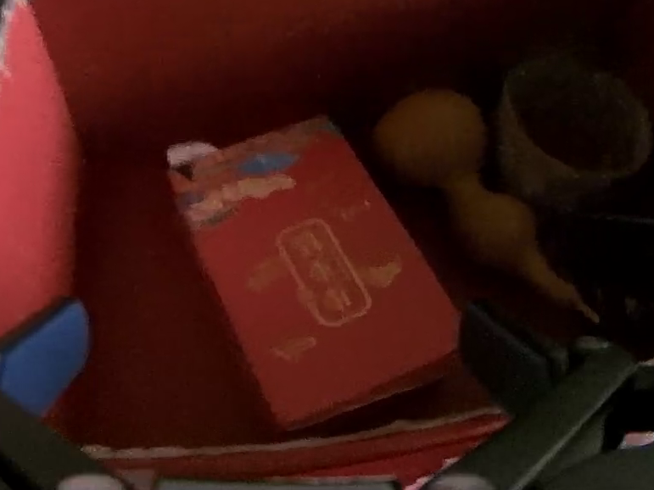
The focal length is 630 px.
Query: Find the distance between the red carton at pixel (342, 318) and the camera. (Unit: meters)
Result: Around 0.229m
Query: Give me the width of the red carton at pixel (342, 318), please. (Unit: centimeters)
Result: Around 7.8cm
